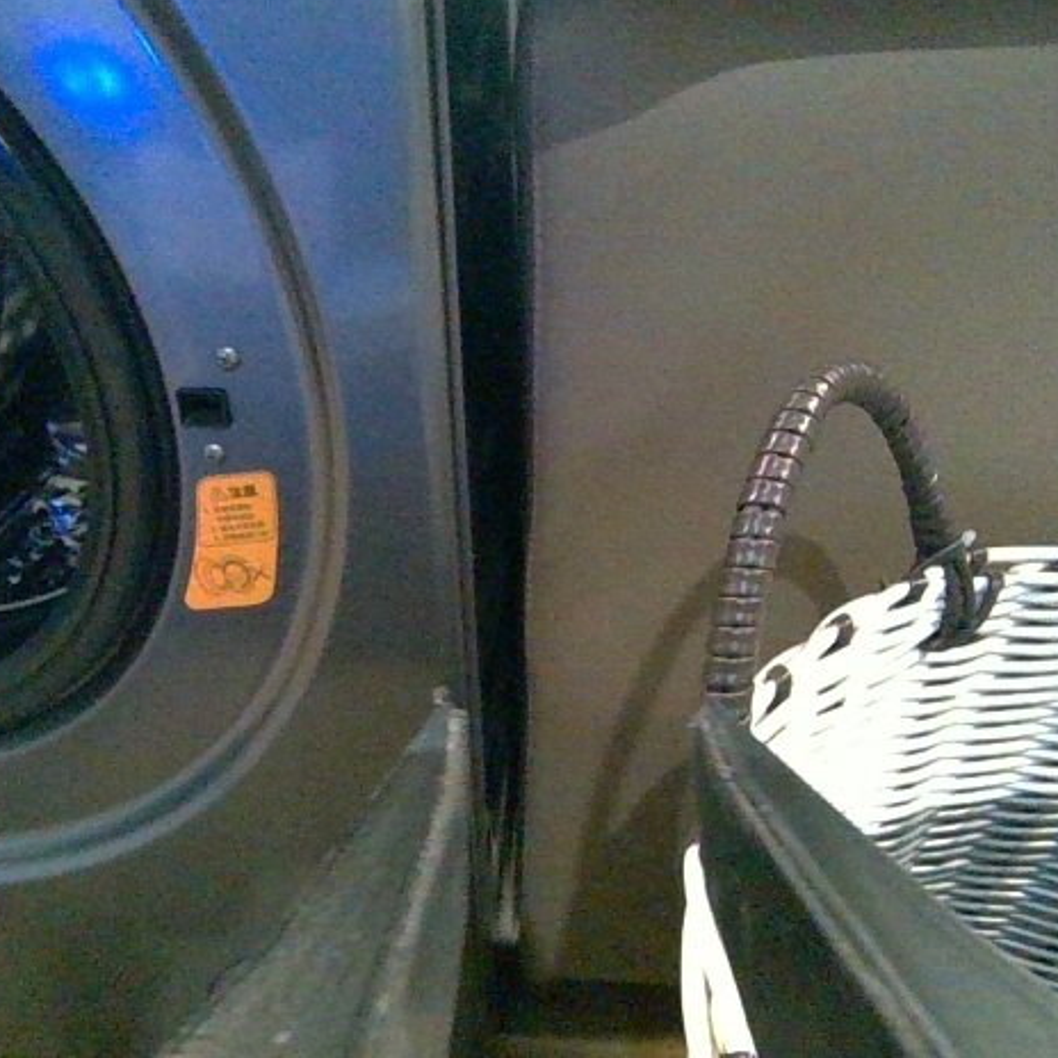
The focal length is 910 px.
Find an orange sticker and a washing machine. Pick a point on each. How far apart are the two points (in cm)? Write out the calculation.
Orange sticker: pixel (235, 557), depth ≈ 35.0 cm
Washing machine: pixel (108, 523), depth ≈ 35.2 cm
Offset across the image ≈ 5.2 cm
Depth offset = 35.2 - 35.0 = 0.2 cm
Straight-line distance = sqrt(offset across the image^2 + depth offset^2) = sqrt(5.2^2 + 0.2^2) = 5.2 cm
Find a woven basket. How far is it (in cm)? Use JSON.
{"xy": [999, 714], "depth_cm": 32.6}
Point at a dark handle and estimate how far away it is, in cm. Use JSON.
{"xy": [853, 384], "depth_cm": 22.9}
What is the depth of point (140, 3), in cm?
25.2
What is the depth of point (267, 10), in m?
0.25
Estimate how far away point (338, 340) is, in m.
0.30
